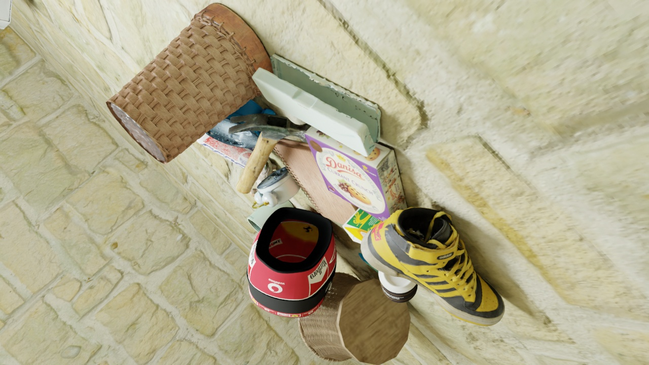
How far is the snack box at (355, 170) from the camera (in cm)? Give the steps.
Endpoints: (306, 140), (405, 196)
Actual size ≈ 17.4 cm
Size in the image = sqrt((405 - 306)^2 + (196 - 140)^2) = 114 px
Focal length ≈ 470 px
Depth = focal length * actual size / size in the image = 470 * 17.4 / 114 = 71.7 cm
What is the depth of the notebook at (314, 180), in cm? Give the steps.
Endpoints: (280, 140), (345, 221)
Actual size ≈ 20.2 cm
Size in the image = sqrt((345 - 280)^2 + (221 - 140)^2) = 104 px
Depth = focal length * actual size / size in the image = 470 * 20.2 / 104 = 91.3 cm
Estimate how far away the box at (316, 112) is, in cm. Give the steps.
Endpoints: (253, 74), (379, 137)
Actual size ≈ 19.5 cm
Size in the image = sqrt((379 - 253)^2 + (137 - 74)^2) = 141 px
Depth = focal length * actual size / size in the image = 470 * 19.5 / 141 = 65.0 cm
